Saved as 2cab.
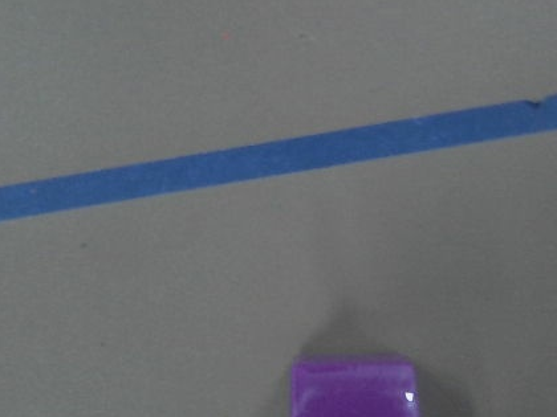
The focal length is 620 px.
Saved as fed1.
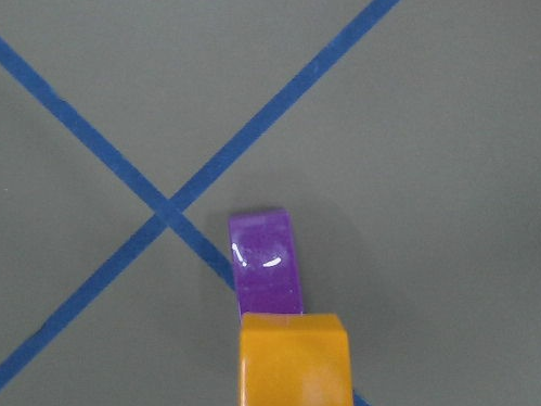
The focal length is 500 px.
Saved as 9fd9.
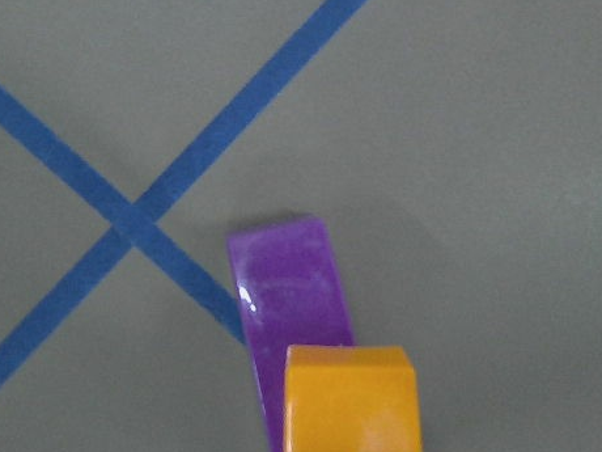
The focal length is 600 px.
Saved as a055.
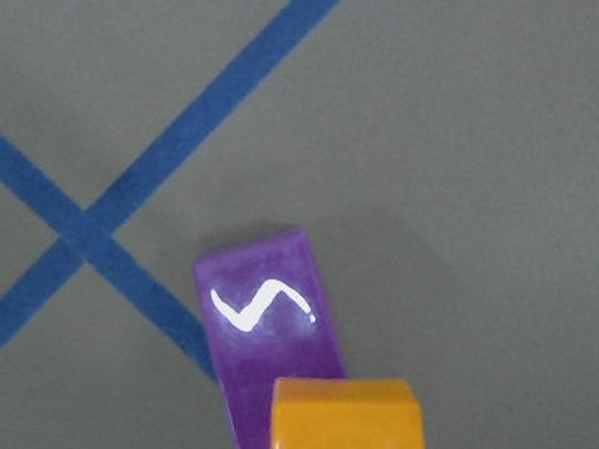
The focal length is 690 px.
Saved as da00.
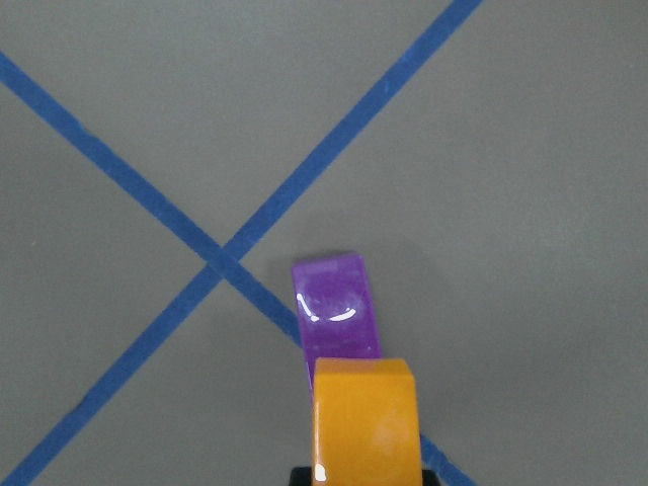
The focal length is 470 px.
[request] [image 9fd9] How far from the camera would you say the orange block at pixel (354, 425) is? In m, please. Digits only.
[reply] 0.140
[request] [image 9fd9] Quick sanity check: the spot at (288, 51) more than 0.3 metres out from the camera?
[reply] No
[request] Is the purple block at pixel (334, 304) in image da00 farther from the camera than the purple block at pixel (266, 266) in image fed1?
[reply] No
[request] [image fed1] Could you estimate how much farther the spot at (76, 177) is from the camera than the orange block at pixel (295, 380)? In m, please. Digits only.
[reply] 0.119
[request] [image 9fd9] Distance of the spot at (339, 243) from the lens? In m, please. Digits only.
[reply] 0.206
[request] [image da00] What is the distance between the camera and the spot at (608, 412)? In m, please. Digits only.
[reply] 0.224
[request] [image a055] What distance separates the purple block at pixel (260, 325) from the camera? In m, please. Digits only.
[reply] 0.175
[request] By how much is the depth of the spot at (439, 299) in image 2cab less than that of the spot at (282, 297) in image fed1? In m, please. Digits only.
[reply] 0.067
